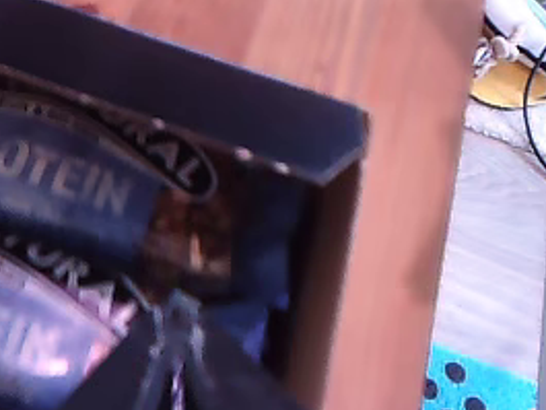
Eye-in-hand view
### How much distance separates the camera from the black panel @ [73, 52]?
It's roughly 20.1 centimetres from the lens.

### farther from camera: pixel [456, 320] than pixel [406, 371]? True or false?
True

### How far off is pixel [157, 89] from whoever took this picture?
Pixel [157, 89] sits about 20.0 centimetres away.

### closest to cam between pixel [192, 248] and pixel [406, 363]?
Should be pixel [192, 248].

